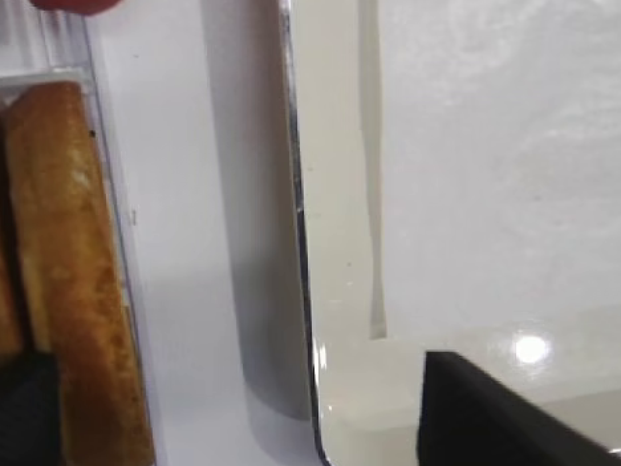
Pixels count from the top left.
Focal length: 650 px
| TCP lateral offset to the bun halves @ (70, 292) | left 3.2 cm |
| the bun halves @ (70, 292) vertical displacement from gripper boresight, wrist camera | up 1.8 cm |
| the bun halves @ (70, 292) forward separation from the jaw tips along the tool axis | 0.8 cm |
